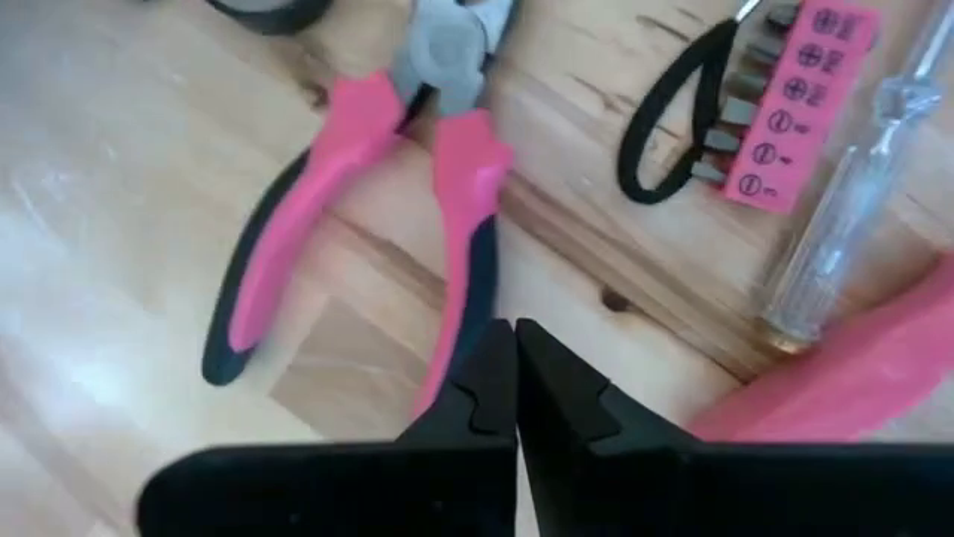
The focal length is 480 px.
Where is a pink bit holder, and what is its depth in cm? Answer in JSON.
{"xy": [783, 102], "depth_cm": 11.7}
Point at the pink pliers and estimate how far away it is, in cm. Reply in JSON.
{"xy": [312, 194], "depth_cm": 13.4}
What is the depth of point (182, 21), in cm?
14.7
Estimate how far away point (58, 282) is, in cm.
16.9
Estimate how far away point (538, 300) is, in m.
0.14
